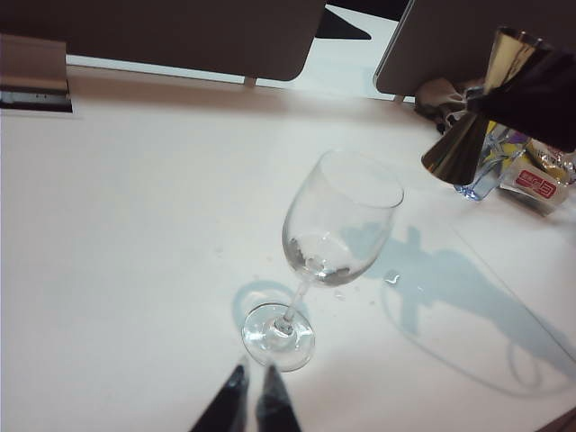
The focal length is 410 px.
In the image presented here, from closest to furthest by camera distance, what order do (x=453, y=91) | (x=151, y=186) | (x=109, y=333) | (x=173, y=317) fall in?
(x=109, y=333), (x=173, y=317), (x=151, y=186), (x=453, y=91)

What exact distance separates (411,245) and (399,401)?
0.250 meters

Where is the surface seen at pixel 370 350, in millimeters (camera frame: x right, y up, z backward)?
(78, -140, -430)

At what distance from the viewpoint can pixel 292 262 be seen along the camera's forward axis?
0.311 m

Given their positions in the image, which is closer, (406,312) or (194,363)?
(194,363)

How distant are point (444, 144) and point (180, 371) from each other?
1.010 feet

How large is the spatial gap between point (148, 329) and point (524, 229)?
660mm

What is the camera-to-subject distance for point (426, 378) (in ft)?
1.400

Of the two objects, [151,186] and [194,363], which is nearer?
[194,363]

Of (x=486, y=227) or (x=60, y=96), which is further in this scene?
(x=486, y=227)

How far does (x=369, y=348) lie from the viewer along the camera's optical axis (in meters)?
0.430

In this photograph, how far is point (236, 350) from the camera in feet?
1.247

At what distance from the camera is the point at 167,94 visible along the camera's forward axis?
68.1 centimetres

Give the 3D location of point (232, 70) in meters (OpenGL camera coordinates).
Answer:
(-0.116, 0.269, -0.751)

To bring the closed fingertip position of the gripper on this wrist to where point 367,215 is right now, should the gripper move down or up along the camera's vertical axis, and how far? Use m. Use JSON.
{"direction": "up", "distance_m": 0.039}

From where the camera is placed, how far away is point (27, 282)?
364 mm

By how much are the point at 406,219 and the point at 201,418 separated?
433 mm

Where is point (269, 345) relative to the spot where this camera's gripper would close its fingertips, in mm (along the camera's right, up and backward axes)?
(-16, -84, -296)

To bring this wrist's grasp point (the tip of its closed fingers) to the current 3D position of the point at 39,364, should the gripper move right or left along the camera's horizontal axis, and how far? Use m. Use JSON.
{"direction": "left", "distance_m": 0.190}

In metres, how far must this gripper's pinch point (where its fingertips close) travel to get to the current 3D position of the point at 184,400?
0.275

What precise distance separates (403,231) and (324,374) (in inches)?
11.32

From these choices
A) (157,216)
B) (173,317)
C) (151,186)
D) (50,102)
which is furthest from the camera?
(50,102)

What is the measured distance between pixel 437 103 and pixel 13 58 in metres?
0.818

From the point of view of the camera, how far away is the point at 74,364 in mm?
326

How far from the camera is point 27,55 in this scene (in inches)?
22.41

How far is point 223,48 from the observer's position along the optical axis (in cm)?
71.0

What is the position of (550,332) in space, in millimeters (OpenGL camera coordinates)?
(339, -154, -546)
